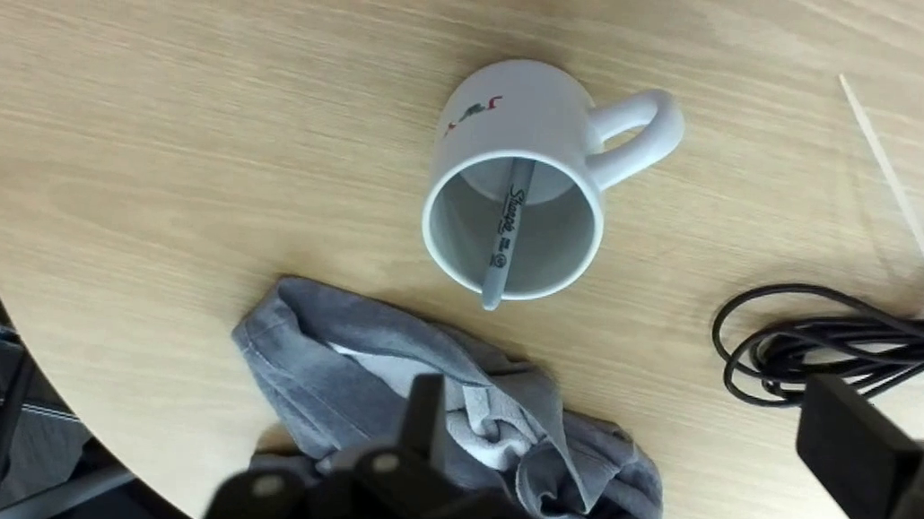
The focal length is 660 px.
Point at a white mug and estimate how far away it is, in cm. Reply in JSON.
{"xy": [521, 113], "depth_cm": 31.4}
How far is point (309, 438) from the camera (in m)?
0.546
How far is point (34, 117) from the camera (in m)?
0.410
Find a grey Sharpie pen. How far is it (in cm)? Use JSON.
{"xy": [521, 173], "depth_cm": 36.2}
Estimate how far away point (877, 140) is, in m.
0.384
